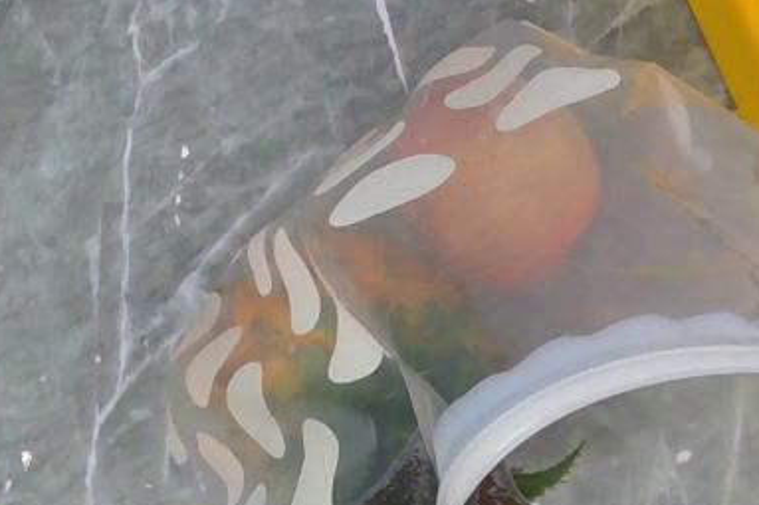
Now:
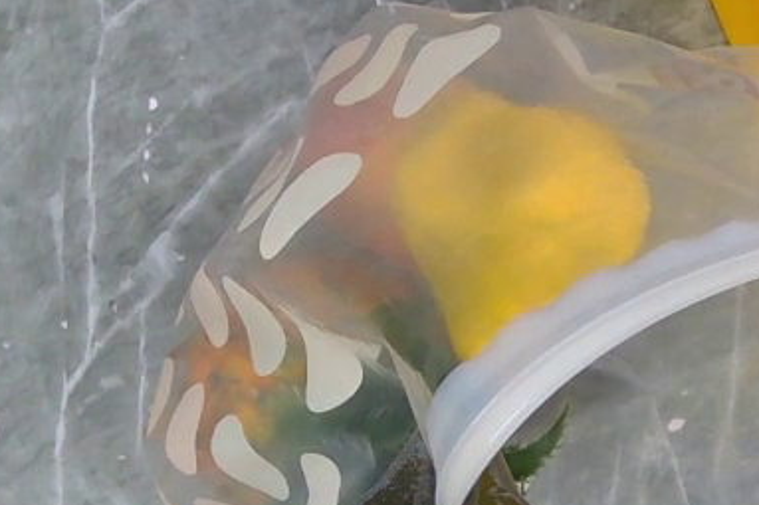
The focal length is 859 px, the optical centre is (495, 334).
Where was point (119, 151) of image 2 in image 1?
[153, 196]
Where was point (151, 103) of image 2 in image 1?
[183, 152]
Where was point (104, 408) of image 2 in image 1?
[133, 439]
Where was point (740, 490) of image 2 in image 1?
out of view
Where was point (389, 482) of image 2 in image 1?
on the gripper
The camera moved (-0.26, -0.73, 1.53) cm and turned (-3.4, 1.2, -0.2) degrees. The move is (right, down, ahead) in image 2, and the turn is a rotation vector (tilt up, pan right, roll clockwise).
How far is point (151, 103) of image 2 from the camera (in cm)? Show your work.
Match in image 1: (183, 152)
Lens distortion: small
With the camera's turn undone = (183, 152) rotated by (3.4, -1.2, 0.2) degrees = (158, 95)
Disparity in y = 95 - 103 = -8 px, too small to triangulate
Depth by eye ≈ 34.6 cm
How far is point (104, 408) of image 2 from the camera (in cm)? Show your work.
Match in image 1: (133, 439)
Lens distortion: small
With the camera's turn undone = (133, 439) rotated by (3.4, -1.2, 0.2) degrees = (113, 387)
Disparity in y = 387 - 408 = -21 px
Pixels from centre = 387 - 334 = 53 px
Depth = (focal length × move down - pixels from centre × move ahead) / disparity = (859 × (-0.73) - 53 × 1.53) / (-21) = (-627.07 - 81.09) / (-21) = -708.16 / (-21) = 33.7 cm
